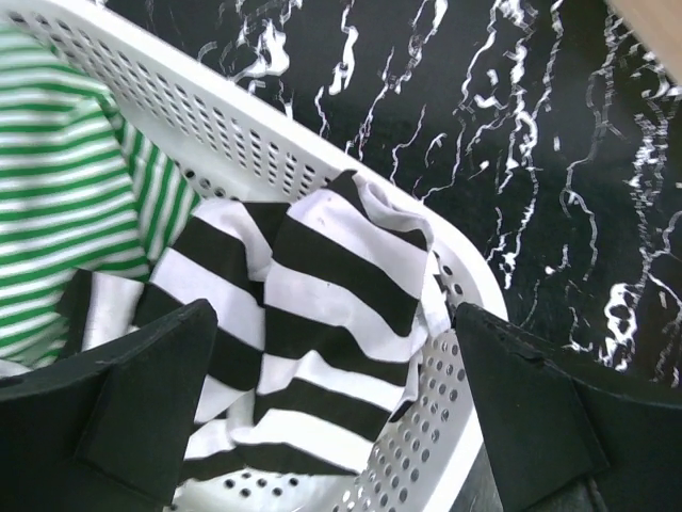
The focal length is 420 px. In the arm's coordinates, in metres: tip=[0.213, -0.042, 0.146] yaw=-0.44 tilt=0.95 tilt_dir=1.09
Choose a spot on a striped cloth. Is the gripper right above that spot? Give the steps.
Striped cloth: pixel (93, 200)
Where the gripper would land: (332, 310)
Error right in the image ≈ -0.120 m
Error up in the image ≈ 0.053 m
Image right, in the arm's axes = (cos(yaw), sin(yaw)) = (cos(-0.44), sin(-0.44)) = (0.905, -0.426)
Image up, in the arm's axes = (-sin(yaw), cos(yaw)) = (0.426, 0.905)
Move = error right × image right + error up × image up = -0.120 × (0.905, -0.426) + 0.053 × (0.426, 0.905) = (-0.086, 0.099) m
Goal = tip + move = (0.213, -0.042) + (-0.086, 0.099) = (0.127, 0.057) m
Distance to move = √((-0.086)² + 0.099²) = 0.131 m
Lined up (within 0.02 m)? 0.131 ≥ 0.02, so no
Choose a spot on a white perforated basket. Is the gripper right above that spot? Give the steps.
White perforated basket: pixel (232, 144)
Where the gripper would land: (332, 310)
Error right in the image ≈ -0.058 m
Error up in the image ≈ 0.094 m
Image right, in the arm's axes = (cos(yaw), sin(yaw)) = (cos(-0.44), sin(-0.44)) = (0.905, -0.426)
Image up, in the arm's axes = (-sin(yaw), cos(yaw)) = (0.426, 0.905)
Move = error right × image right + error up × image up = -0.058 × (0.905, -0.426) + 0.094 × (0.426, 0.905) = (-0.012, 0.110) m
Goal = tip + move = (0.213, -0.042) + (-0.012, 0.110) = (0.201, 0.068) m
Distance to move = √((-0.012)² + 0.110²) = 0.111 m
Lined up (within 0.02 m)? 0.111 ≥ 0.02, so no
